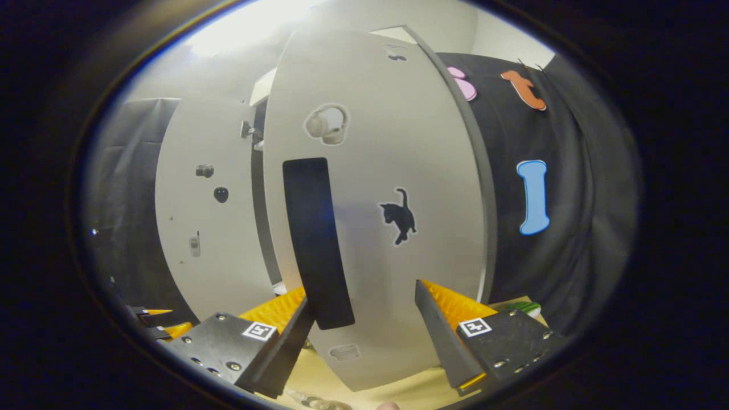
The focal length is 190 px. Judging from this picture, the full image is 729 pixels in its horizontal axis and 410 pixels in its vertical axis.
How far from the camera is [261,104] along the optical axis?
0.389 metres

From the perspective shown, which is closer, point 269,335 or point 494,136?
point 269,335

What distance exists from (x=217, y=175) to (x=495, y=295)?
97.1 cm

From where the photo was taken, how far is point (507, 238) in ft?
1.523

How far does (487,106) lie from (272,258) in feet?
2.888

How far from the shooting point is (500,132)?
16.87 inches

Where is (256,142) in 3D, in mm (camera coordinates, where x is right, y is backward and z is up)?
(-306, -416, 216)

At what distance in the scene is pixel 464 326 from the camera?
0.207 feet

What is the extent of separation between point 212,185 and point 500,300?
1009 mm

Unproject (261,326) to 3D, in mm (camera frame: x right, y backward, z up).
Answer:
(-54, -64, -70)

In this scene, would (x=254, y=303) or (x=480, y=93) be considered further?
(x=480, y=93)

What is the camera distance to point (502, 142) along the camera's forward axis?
433 mm

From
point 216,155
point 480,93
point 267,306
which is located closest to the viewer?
point 267,306

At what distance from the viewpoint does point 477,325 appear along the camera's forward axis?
0.060 m

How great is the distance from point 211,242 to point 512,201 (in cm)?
82.1

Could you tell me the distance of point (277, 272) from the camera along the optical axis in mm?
432

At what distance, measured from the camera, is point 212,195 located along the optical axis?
0.935 ft

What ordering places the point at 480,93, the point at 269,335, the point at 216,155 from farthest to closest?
the point at 480,93
the point at 216,155
the point at 269,335

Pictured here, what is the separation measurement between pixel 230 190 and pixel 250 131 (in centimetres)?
19.6

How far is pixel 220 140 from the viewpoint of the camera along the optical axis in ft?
0.970

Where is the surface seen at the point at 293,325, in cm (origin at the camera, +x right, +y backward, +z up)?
(-4.1, -7.8, -7.5)

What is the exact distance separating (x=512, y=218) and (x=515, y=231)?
2.05 inches

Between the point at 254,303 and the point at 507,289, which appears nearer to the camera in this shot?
the point at 254,303
